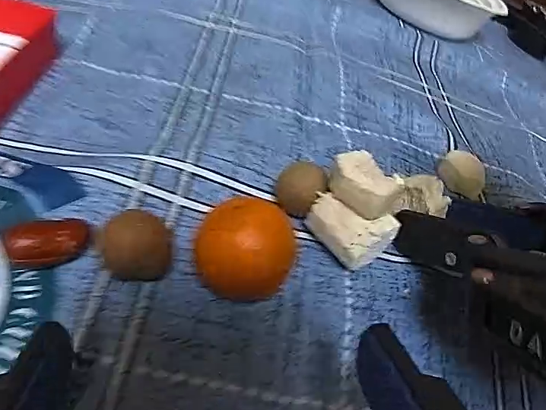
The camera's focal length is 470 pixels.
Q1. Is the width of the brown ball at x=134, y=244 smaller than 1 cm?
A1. No

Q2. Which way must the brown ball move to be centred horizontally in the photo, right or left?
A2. Right

